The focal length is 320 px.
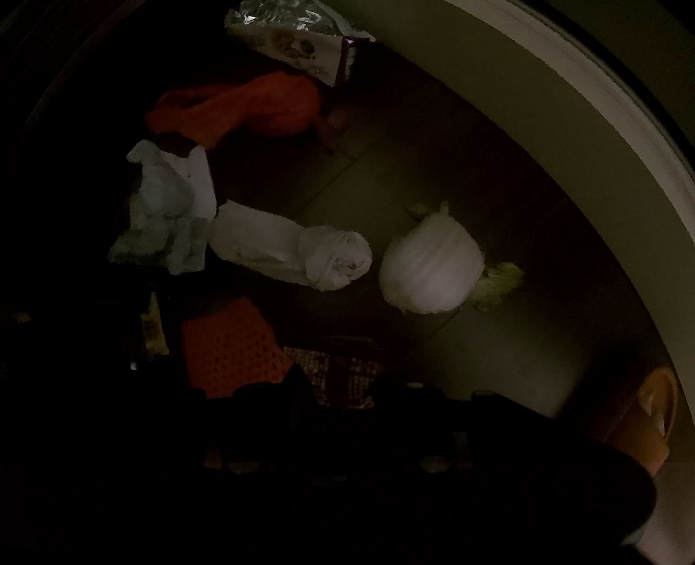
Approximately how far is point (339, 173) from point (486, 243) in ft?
0.40

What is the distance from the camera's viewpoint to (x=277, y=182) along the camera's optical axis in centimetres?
24.9

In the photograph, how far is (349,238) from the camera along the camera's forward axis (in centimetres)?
21.0

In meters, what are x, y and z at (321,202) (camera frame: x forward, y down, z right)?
(0.245, -0.074, -0.014)

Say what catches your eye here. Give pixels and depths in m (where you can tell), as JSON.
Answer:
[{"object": "rolled white tissue", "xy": [295, 247]}, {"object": "small dark-red wrapper", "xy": [347, 365]}, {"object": "pale baseboard", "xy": [608, 108]}, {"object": "dark floor", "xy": [434, 152], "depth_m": 0.224}, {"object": "silver foil snack packet", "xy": [295, 31], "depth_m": 0.198}]

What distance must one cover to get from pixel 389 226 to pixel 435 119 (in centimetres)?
9.7

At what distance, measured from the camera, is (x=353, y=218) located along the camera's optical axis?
0.788ft

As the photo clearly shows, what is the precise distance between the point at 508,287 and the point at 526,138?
115 mm

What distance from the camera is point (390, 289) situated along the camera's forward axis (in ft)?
0.69

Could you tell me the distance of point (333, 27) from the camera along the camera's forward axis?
199mm

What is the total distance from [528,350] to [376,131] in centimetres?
20.5

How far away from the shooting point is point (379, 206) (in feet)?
0.77

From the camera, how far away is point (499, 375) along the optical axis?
222 mm

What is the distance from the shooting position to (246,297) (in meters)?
0.25

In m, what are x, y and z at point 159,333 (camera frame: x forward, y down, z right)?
(0.266, 0.032, -0.164)
